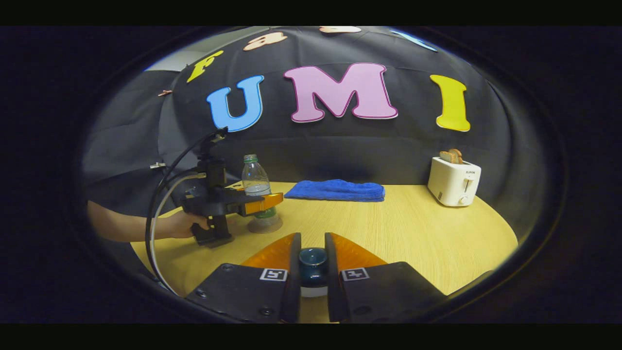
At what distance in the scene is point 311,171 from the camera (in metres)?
0.67

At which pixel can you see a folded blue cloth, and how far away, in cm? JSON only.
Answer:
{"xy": [335, 191], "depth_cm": 57.2}

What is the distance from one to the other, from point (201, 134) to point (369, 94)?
0.92 meters

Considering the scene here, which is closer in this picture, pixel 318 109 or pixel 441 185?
pixel 441 185

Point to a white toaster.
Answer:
[455, 181]

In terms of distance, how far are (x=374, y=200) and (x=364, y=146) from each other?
0.23 metres

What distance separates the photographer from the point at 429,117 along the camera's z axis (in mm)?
406

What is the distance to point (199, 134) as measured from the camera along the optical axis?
0.74m

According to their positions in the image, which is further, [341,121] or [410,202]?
[341,121]

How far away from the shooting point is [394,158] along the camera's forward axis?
0.54 metres

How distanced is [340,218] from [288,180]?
38.0 centimetres

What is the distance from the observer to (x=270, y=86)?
532mm

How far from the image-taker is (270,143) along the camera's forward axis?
65.4 cm

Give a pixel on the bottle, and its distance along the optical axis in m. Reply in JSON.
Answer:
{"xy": [255, 183], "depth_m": 0.332}

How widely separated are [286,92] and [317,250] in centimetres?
63.0

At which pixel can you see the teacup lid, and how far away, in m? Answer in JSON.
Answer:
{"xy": [312, 260], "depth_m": 0.098}

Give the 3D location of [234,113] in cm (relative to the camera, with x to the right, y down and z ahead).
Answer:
(-37.6, -36.3, 62.5)

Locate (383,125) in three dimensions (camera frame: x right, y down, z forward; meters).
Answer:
(0.258, -0.217, 0.487)

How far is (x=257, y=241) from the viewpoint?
0.35 meters

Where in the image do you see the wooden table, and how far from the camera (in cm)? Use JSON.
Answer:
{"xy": [412, 233], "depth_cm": 29.9}

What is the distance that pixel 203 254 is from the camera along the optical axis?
0.29 m

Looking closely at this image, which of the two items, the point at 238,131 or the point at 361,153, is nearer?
the point at 361,153
